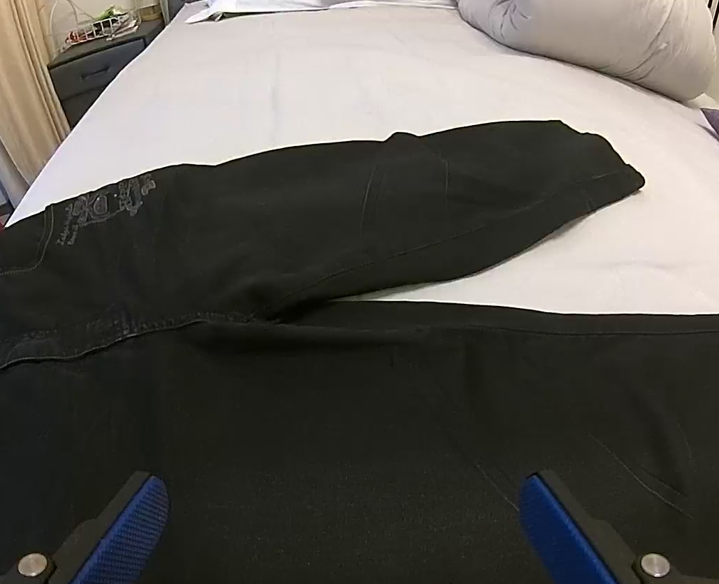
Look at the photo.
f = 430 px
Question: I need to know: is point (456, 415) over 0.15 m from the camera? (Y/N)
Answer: Y

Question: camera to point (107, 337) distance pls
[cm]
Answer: 28.4 cm

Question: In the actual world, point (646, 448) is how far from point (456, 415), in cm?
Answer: 15.2 cm

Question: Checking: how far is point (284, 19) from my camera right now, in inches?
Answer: 44.4 in

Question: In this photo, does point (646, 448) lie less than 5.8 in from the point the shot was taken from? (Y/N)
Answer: N

